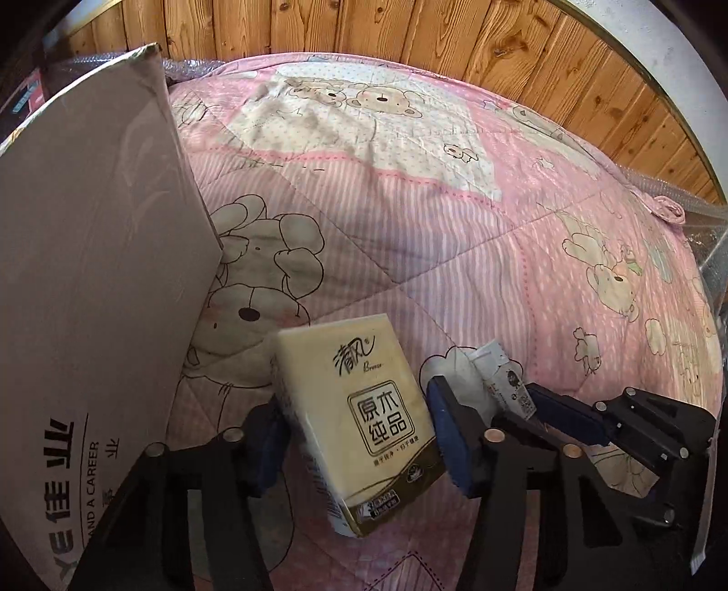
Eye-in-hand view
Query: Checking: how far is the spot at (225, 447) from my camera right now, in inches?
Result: 2.7 in.
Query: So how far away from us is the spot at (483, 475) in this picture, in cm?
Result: 6.3 cm.
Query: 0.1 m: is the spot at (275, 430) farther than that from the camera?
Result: No.
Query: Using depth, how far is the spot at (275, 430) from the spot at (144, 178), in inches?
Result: 3.7 in.
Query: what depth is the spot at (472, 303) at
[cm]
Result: 15.2 cm.
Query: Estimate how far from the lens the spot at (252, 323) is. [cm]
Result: 13.0 cm.
